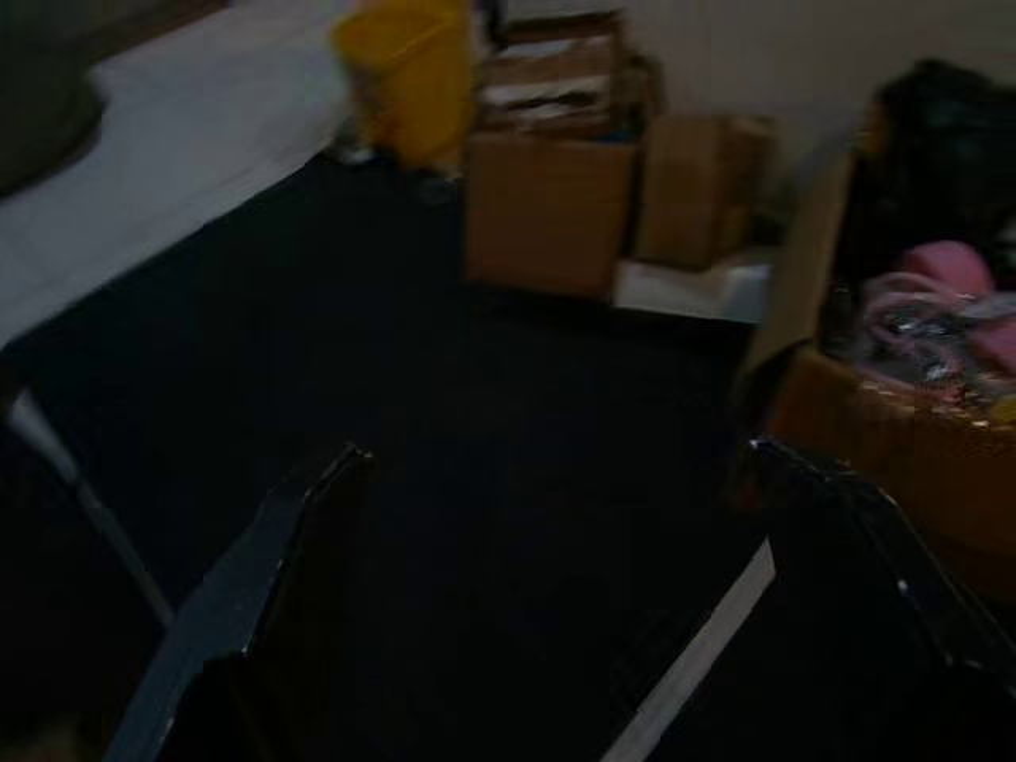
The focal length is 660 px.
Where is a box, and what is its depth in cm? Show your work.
Pixel: (707, 162)
Edges: (697, 270), (711, 115)
Span in the image = sqrt((711 - 697)**2 + (270 - 115)**2) = 156 px
Physical span ~ 22.1 cm
Depth = focal length * physical span / span in the image = 660 * 22.1 / 156 = 93.5 cm
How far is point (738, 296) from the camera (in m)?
1.00
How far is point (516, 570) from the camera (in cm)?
89.7
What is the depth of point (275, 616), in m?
0.07
